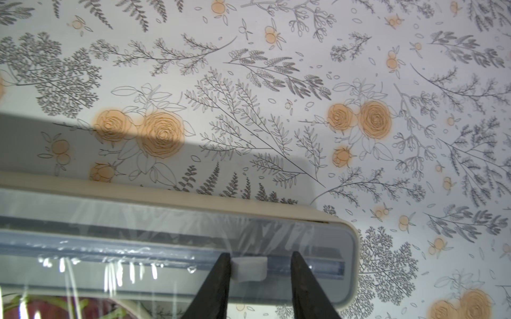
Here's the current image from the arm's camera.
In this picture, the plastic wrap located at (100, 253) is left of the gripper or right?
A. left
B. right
A
